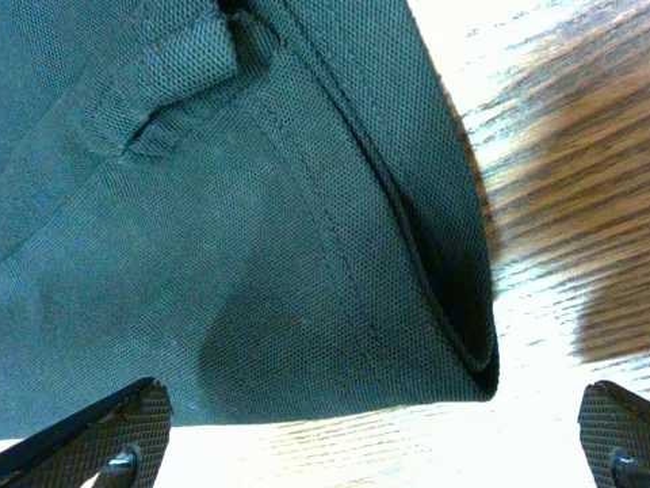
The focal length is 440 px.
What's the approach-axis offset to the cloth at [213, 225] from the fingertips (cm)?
around 3.7 centimeters
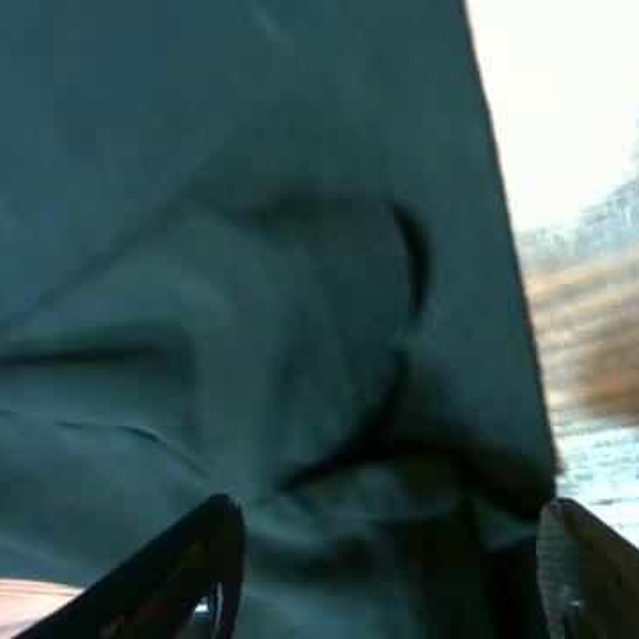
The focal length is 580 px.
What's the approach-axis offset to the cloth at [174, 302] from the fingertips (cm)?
around 7.2 centimeters
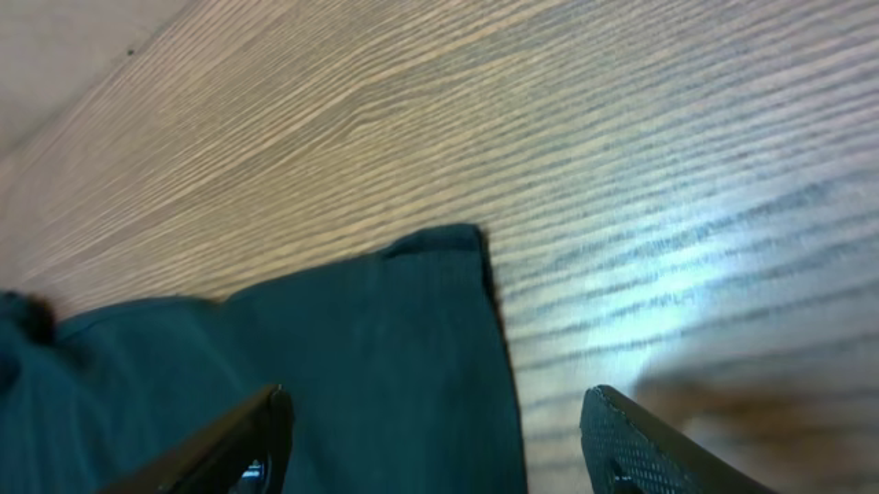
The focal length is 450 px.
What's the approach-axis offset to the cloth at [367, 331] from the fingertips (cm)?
around 7.9 centimeters
